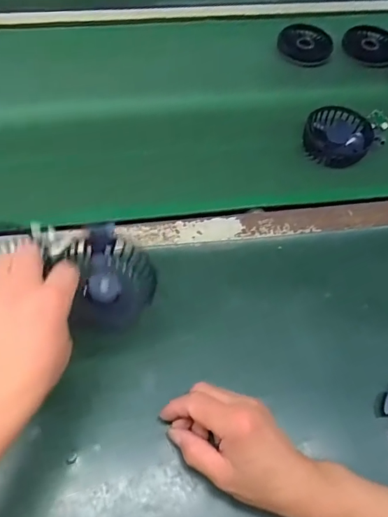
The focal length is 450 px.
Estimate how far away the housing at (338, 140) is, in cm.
62.7
